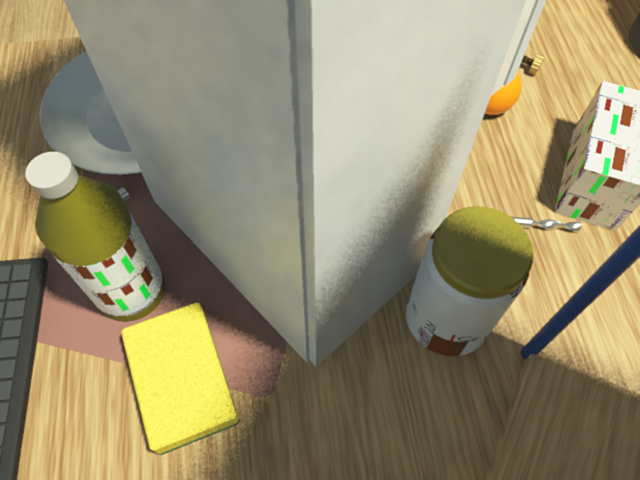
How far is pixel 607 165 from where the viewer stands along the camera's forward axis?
544 mm

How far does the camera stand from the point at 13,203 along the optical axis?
24.26 inches

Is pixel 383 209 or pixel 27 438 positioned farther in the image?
pixel 27 438

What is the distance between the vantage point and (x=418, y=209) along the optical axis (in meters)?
0.428

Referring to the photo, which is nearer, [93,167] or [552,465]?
[552,465]

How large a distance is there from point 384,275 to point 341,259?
4.58 inches

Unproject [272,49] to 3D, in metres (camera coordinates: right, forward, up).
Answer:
(-0.018, 0.217, 0.071)

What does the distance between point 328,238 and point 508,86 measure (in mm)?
394

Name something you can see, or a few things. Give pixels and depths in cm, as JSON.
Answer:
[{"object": "sponge", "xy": [178, 379], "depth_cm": 49.7}, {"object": "box", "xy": [604, 160], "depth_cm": 54.7}]

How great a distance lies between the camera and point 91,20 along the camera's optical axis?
0.375 meters

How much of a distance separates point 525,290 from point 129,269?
37.0 cm

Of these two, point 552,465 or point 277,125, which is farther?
point 552,465

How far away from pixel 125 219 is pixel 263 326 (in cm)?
17.0

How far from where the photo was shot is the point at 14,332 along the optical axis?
528 mm

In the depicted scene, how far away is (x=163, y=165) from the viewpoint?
478mm

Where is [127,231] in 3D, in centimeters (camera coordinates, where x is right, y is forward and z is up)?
(-15.1, 45.7, 0.7)

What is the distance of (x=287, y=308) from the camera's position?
1.503 feet

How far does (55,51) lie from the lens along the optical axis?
2.377ft
